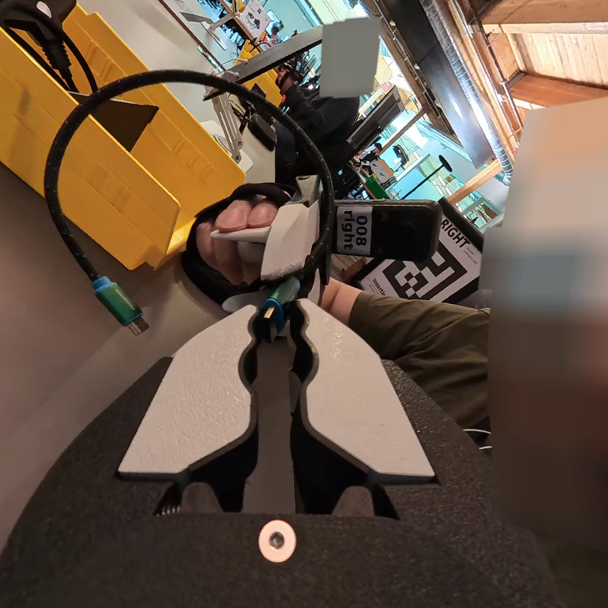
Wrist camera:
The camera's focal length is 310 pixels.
i need the depth for the marker board at (429,274)
Reply in plain English.

The camera is 78 cm from the marker board at (429,274).

Measure how far the marker board at (429,274) and the seated person at (310,120) are from each other. Reply in plain English.

Close to 148 cm.

Tell me whether pixel (297,42) is closer to the camera than the seated person at (310,120).

Yes

Checking: how far is pixel (464,303) from my camera right now? Reply in plain English.

It's about 73 cm away.

